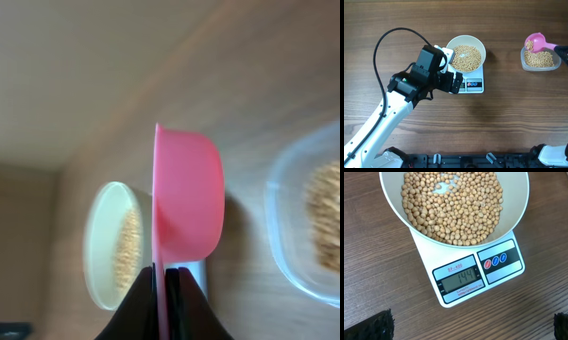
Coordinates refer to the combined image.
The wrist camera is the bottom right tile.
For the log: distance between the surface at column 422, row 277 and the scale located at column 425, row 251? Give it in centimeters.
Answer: ~4.4 cm
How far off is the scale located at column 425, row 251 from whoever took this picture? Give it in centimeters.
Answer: Somewhere near 25.9 cm.
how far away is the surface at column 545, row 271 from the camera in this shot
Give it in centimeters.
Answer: Roughly 30.3 cm from the viewpoint.
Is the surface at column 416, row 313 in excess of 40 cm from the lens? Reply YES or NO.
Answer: NO
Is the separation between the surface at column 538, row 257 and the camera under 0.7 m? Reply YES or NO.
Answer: YES
